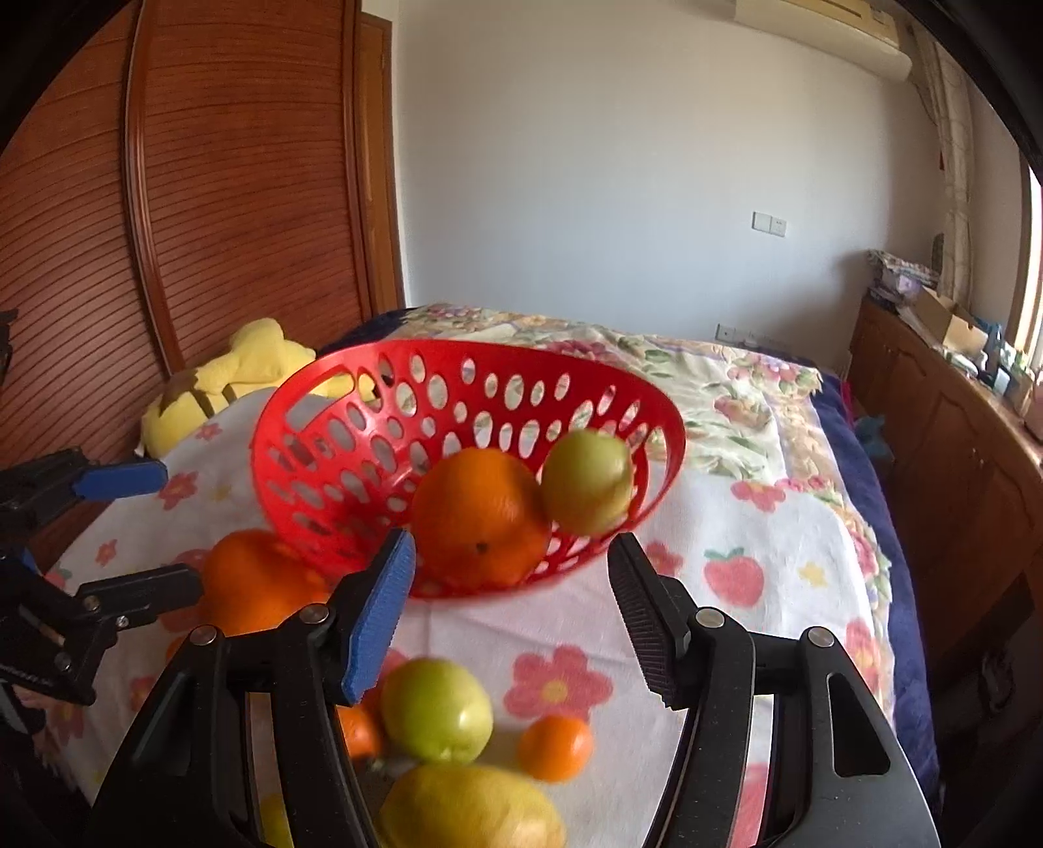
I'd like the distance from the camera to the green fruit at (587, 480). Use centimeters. 18.6 cm
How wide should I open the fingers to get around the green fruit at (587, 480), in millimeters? 46 mm
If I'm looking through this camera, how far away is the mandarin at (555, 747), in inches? 5.1 in
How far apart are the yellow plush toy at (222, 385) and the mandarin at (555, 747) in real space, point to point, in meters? 0.709 m
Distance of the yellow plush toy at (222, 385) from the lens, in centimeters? 56.4 cm
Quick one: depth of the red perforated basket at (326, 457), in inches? 9.9 in
